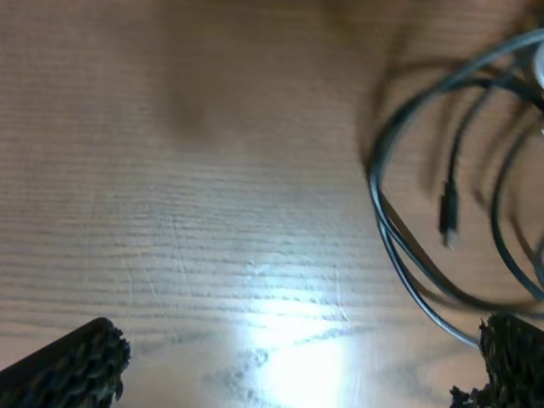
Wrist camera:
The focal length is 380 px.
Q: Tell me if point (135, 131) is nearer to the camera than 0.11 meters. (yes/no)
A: no
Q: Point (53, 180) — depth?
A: approximately 0.195 meters
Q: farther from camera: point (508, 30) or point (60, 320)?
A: point (60, 320)
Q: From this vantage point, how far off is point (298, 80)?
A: approximately 0.187 meters
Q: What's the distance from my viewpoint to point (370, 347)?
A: approximately 0.229 meters
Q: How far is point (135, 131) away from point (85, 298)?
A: approximately 0.096 meters
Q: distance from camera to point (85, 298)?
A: approximately 0.213 meters
